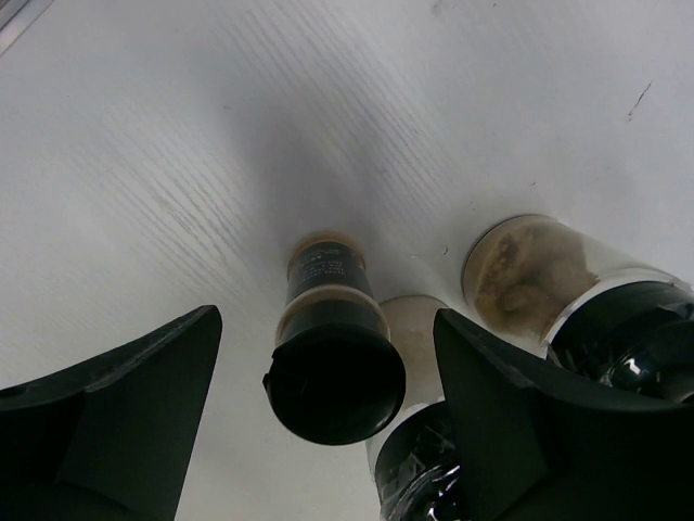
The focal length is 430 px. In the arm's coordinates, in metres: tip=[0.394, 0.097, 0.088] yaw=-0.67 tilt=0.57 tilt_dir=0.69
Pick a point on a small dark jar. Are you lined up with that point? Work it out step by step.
Small dark jar: pixel (331, 352)
Going straight down, the gripper lands at: (327, 315)
Error right in the picture ≈ -0.002 m
Error up in the picture ≈ 0.004 m
Picture right, in the arm's axes = (cos(yaw), sin(yaw)) = (cos(-0.67), sin(-0.67)) = (0.784, -0.621)
Picture up, in the arm's axes = (-sin(yaw), cos(yaw)) = (0.621, 0.784)
Move = error right × picture right + error up × picture up = -0.002 × (0.784, -0.621) + 0.004 × (0.621, 0.784) = (0.001, 0.004) m
Goal = tip + move = (0.394, 0.097) + (0.001, 0.004) = (0.395, 0.101) m
Distance to move = √(0.001² + 0.004²) = 0.004 m
Lined up (within 0.02 m)? 0.004 < 0.02, so yes
